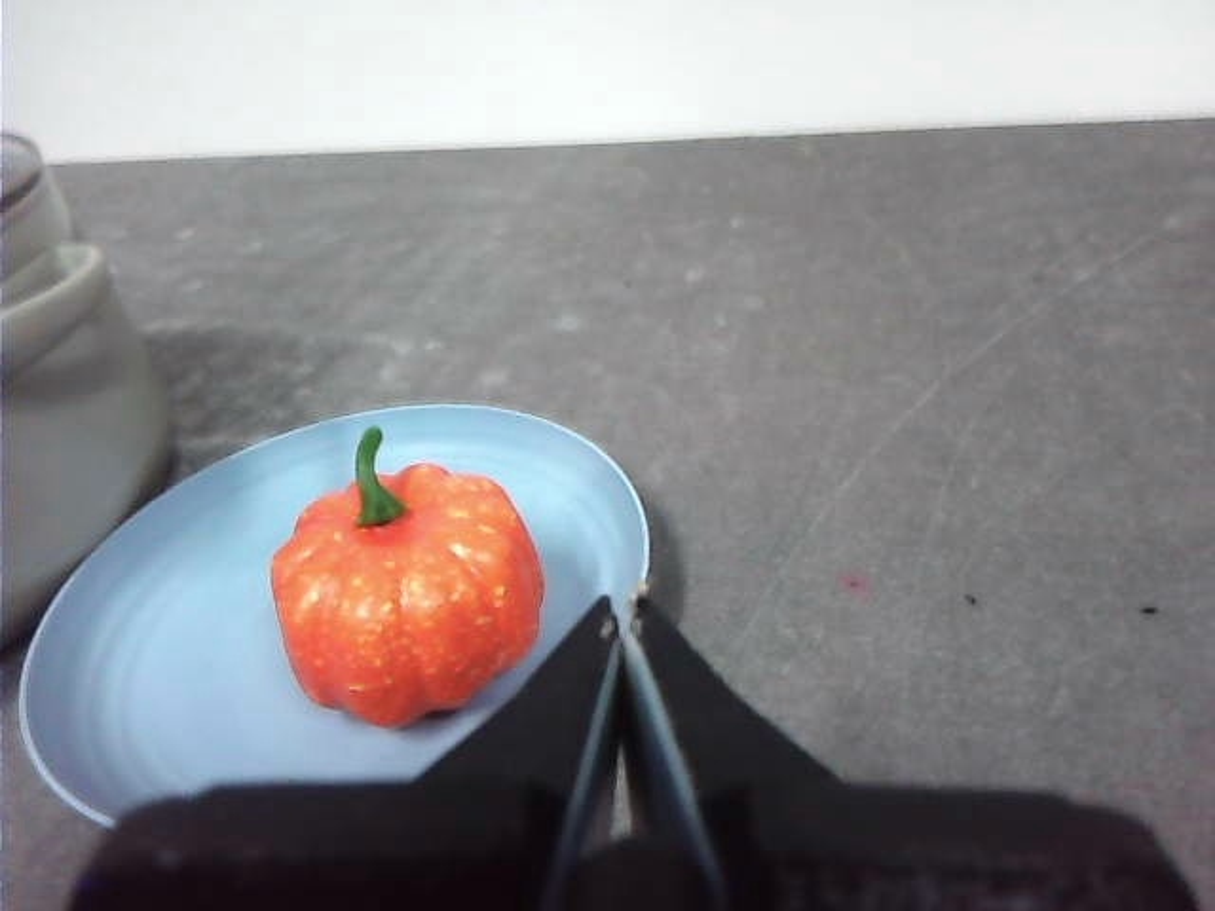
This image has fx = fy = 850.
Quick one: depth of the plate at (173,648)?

It's 12in away.

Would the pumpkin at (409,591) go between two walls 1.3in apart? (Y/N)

N

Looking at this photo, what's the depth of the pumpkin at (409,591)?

That's 9in.

